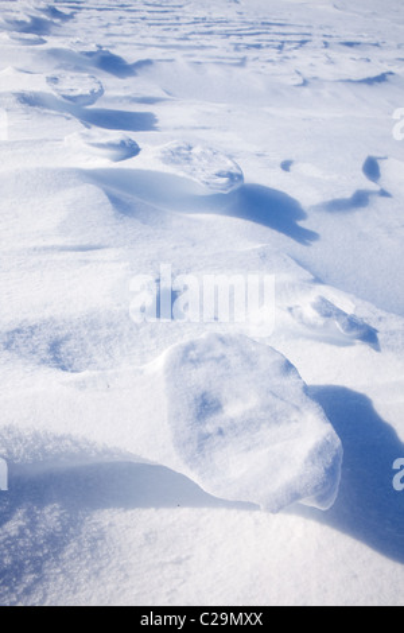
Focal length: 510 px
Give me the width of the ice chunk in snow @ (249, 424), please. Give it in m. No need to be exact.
About 0.21 meters.
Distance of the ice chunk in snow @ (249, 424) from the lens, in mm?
About 726 millimeters.
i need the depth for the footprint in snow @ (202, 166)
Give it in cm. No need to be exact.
About 132 centimeters.
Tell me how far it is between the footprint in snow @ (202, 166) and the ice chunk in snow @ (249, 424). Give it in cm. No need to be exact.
About 81 centimeters.
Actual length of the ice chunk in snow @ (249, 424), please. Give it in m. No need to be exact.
About 0.32 meters.
